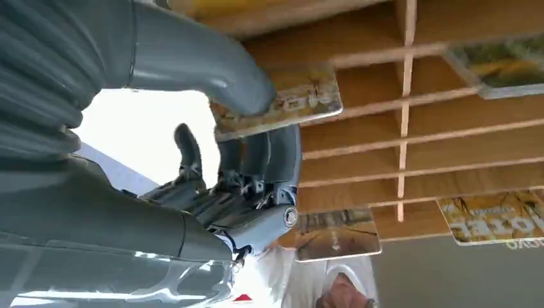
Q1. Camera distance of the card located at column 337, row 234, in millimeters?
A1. Somewhere near 186 millimeters.

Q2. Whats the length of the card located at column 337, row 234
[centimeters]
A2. About 5 centimeters.

